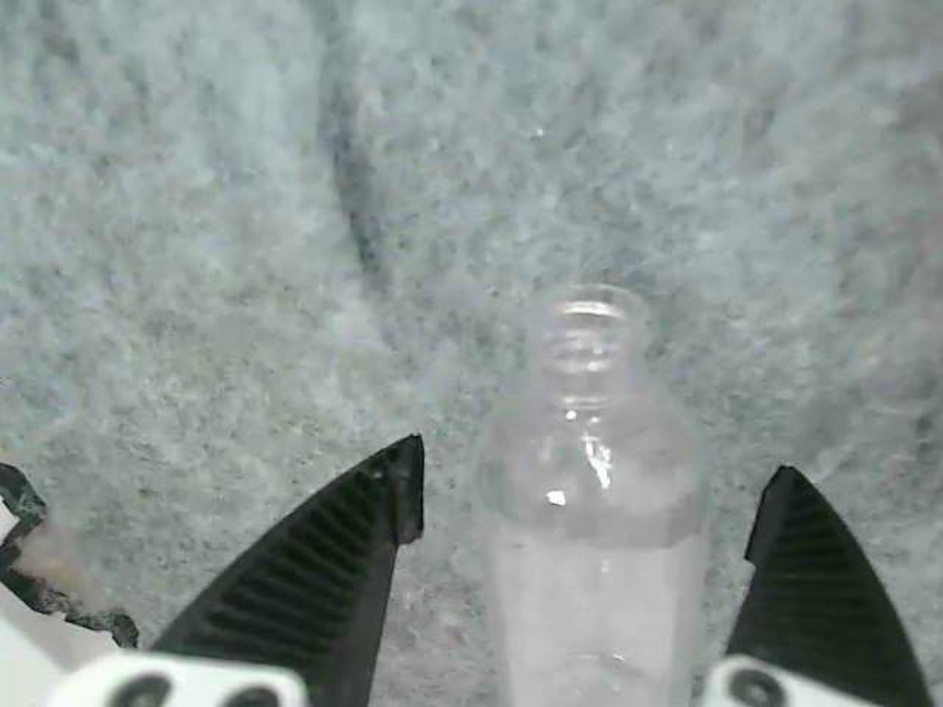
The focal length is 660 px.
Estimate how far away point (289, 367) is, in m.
0.142
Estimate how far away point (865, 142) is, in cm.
10.4
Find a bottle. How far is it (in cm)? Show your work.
Position in the image: (591, 486)
Opposite edges: (478, 495), (706, 495)
Span in the image = 706 - 478 = 228 px
Real span ≈ 4.8 cm
Depth = focal length * real span / span in the image = 660 * 4.8 / 228 = 13.9 cm
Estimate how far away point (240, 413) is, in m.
0.150
